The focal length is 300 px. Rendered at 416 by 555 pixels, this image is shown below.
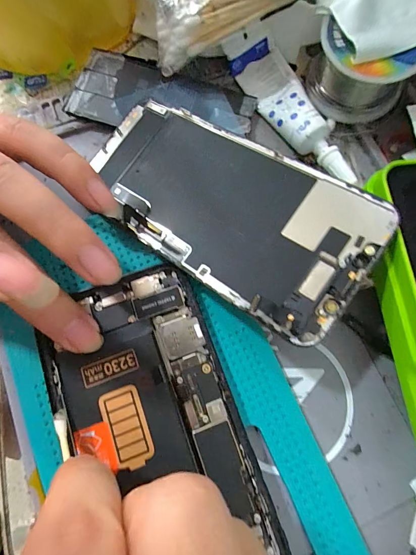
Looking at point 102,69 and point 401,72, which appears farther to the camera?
point 102,69

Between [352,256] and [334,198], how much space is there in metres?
0.027

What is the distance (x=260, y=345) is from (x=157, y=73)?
161mm

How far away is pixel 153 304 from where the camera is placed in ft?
0.447

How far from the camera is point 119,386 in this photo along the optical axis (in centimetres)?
12.6

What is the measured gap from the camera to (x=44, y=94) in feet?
0.603

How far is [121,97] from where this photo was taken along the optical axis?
0.166 meters

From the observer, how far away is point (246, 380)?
0.135 meters

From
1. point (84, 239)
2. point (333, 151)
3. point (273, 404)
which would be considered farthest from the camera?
point (333, 151)

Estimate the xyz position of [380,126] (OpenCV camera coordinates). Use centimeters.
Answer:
(9.9, -8.7, 17.0)

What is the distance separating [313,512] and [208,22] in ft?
0.772

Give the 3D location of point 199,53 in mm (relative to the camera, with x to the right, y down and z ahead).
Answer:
(-5, -125, 166)

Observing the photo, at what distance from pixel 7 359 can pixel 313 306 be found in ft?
0.445

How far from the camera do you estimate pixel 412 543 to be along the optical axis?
125 mm

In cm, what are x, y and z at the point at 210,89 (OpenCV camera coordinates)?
(0.1, -11.1, 17.6)

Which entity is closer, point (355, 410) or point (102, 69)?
point (355, 410)

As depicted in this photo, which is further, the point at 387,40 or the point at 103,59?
the point at 103,59

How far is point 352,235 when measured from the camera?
0.391ft

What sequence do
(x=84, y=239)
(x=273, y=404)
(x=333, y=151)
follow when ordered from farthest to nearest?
1. (x=333, y=151)
2. (x=273, y=404)
3. (x=84, y=239)

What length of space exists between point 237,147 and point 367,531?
0.592 ft

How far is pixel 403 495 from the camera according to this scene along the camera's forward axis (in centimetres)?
12.9

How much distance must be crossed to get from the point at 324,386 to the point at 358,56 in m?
0.158

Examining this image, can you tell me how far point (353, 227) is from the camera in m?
0.120
